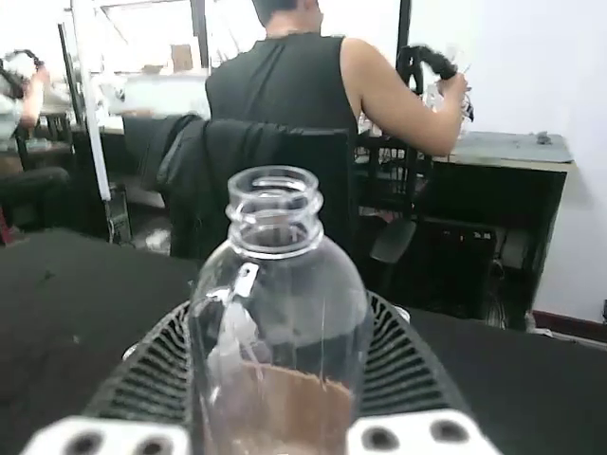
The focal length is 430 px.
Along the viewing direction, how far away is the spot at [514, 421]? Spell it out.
Thirty-four centimetres.
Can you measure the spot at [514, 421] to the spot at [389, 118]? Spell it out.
Fifty-six centimetres.
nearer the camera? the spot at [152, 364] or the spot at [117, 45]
The spot at [152, 364].
